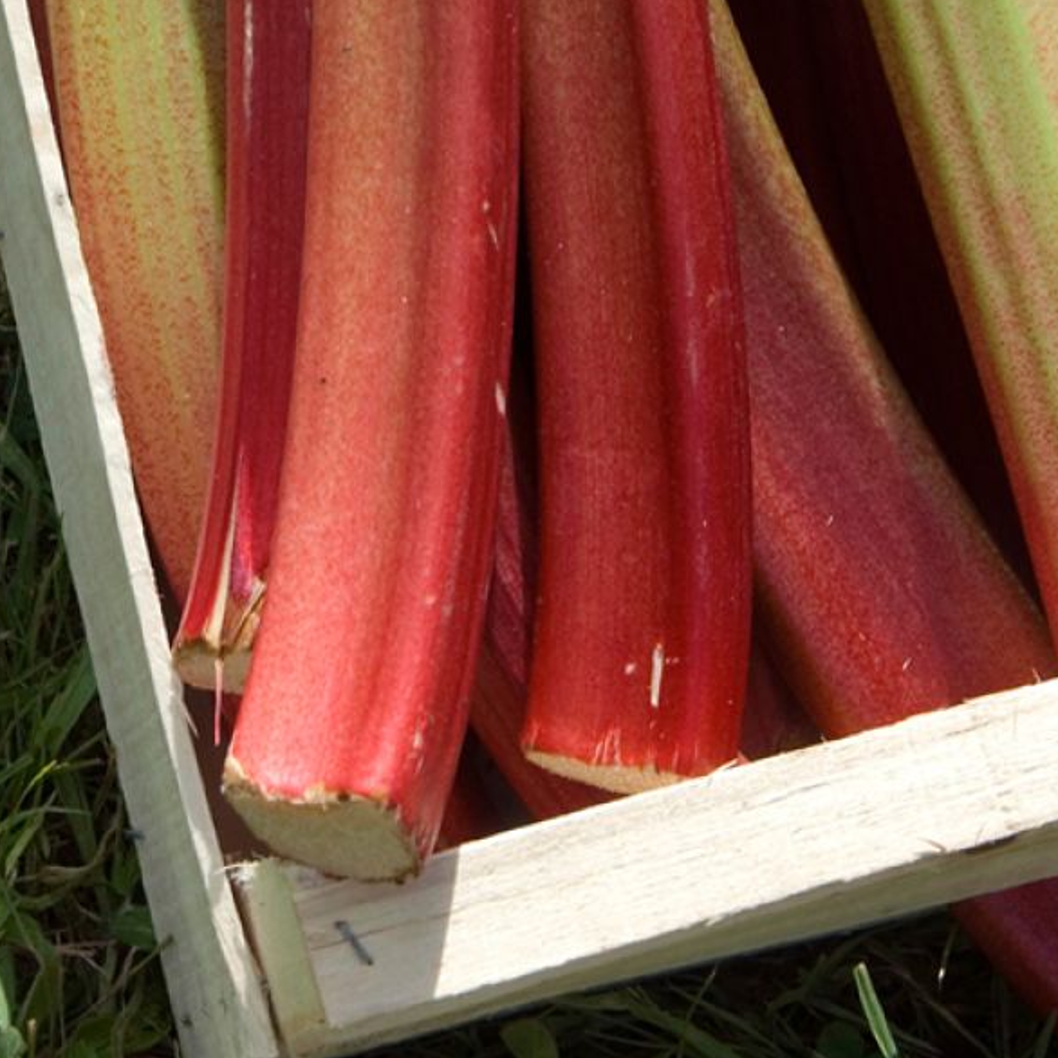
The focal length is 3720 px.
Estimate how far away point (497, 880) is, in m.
0.564
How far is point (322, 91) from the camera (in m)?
0.583
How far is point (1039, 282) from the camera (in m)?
0.612
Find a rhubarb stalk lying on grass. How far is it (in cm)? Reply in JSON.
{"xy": [977, 629], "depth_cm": 63.8}
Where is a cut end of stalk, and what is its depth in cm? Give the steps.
Position in the image: (325, 829)
Edge pixels: (222, 793), (419, 862)
Span in pixels = √((419 − 222)² + (862 − 793)²) = 209 px
Real span ≈ 3.1 cm
Distance from the camera = focal length × real span ÷ span in pixels = 3720 × 3.1 ÷ 209 = 55.2 cm
